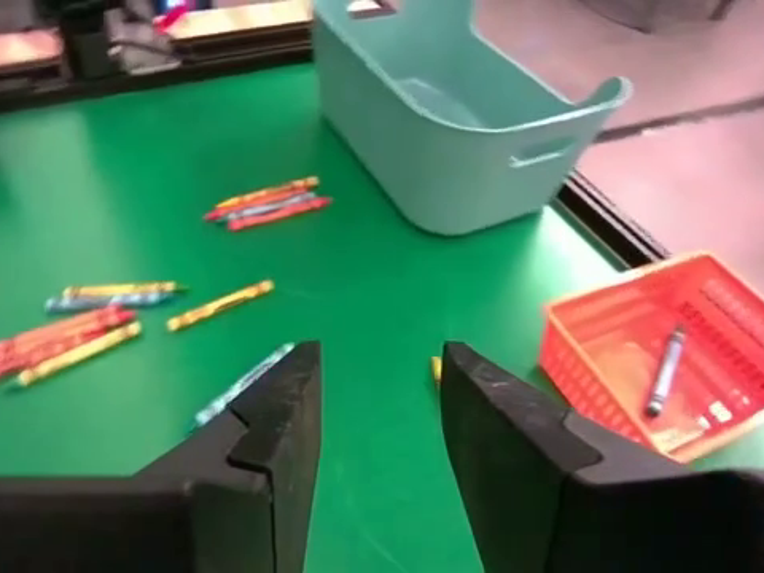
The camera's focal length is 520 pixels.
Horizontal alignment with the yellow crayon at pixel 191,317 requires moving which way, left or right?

left

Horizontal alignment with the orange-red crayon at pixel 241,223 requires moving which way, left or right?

left

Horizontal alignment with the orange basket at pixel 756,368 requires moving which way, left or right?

right

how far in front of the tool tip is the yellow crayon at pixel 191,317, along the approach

24.2 cm

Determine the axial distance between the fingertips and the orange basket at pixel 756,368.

21.2 cm

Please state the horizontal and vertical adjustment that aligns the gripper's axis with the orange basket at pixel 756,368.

27.3 cm right; 12.2 cm down

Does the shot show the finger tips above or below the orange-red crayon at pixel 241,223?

below

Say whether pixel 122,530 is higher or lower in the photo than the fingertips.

lower

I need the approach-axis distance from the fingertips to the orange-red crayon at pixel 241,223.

33.1 cm

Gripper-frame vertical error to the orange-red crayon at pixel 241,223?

5.1 cm down

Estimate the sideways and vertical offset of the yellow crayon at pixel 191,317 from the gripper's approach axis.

11.7 cm left; 9.8 cm down

